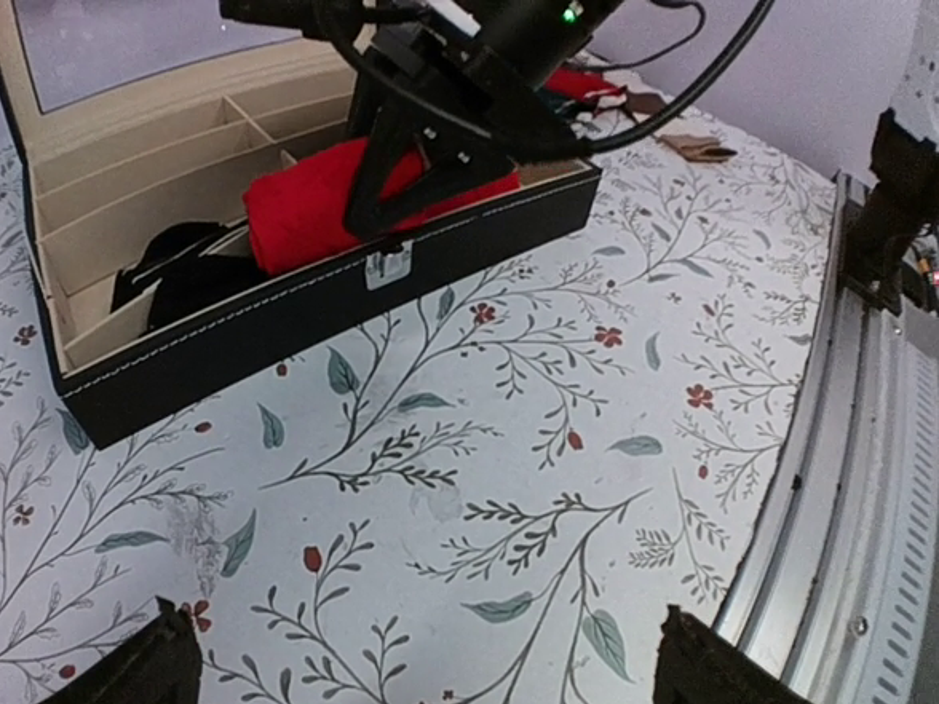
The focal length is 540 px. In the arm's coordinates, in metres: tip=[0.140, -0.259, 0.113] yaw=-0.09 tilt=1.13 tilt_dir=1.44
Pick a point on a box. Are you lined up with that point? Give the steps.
Box: pixel (163, 150)
Going straight down, the gripper lands at: (395, 699)
Gap right in the image ≈ -0.172 m
Gap up in the image ≈ 0.299 m
Image right, in the arm's axes = (cos(yaw), sin(yaw)) = (cos(-0.09), sin(-0.09)) = (0.996, -0.090)
Image up, in the arm's axes = (-sin(yaw), cos(yaw)) = (0.090, 0.996)
Move = gap right * image right + gap up * image up = -0.172 * (0.996, -0.090) + 0.299 * (0.090, 0.996) = (-0.144, 0.313) m
Goal = tip + move = (0.140, -0.259) + (-0.144, 0.313) = (-0.004, 0.054) m
Distance to move = sqrt((-0.144)^2 + 0.313^2) = 0.345 m
Lined up (within 0.02 m)? 0.345 >= 0.02, so no
